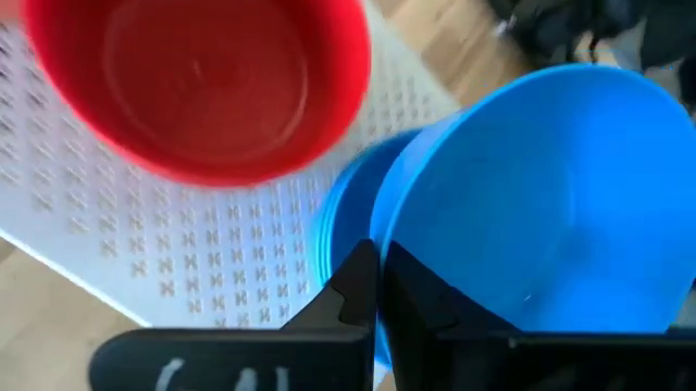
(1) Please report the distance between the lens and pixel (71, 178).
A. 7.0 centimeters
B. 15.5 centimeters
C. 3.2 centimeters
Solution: B. 15.5 centimeters
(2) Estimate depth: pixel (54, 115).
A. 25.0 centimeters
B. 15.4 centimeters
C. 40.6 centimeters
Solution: B. 15.4 centimeters
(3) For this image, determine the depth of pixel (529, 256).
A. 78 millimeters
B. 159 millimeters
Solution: B. 159 millimeters
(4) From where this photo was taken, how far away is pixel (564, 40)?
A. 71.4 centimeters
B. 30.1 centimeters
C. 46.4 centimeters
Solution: C. 46.4 centimeters
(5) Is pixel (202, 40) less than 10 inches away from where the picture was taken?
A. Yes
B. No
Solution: A. Yes
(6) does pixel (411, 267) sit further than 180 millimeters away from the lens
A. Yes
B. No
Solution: B. No
